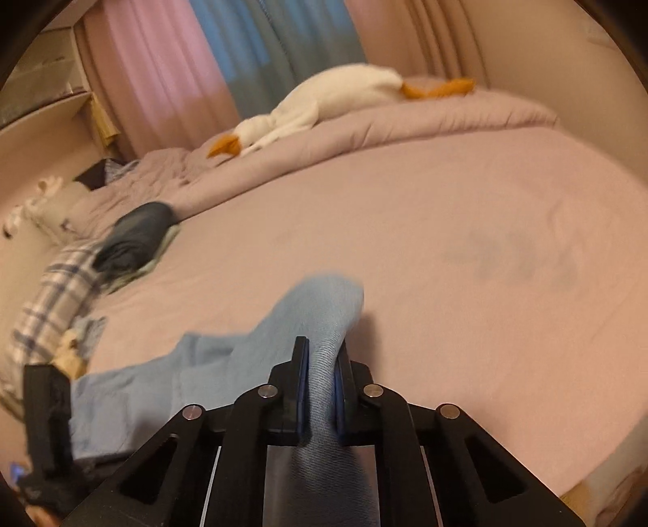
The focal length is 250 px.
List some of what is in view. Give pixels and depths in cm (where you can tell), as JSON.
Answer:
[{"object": "dark folded garment", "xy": [134, 239], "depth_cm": 45.6}, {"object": "white plush goose", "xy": [320, 101], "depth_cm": 60.7}, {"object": "plaid cloth", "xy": [53, 292]}]

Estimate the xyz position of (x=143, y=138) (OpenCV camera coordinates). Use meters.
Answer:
(-1.053, -0.810, 1.029)

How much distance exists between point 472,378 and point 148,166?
1.328 metres

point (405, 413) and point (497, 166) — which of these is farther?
point (497, 166)

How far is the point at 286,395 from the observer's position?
3.09 inches

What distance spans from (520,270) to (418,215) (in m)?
0.152

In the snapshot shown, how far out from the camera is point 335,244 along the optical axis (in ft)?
1.042

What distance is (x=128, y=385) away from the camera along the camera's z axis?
0.227 m

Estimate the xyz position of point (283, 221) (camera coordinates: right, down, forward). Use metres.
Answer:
(-0.063, -0.090, 0.409)

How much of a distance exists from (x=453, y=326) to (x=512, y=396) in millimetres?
79

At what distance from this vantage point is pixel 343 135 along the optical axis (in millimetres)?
528

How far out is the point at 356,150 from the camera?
1.817ft

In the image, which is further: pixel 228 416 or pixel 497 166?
pixel 497 166

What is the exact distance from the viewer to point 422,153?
44.4 centimetres

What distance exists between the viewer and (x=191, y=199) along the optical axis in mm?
595

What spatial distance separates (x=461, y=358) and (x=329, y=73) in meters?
0.843

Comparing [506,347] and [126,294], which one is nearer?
[506,347]

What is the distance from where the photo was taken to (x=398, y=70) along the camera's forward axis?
938 millimetres
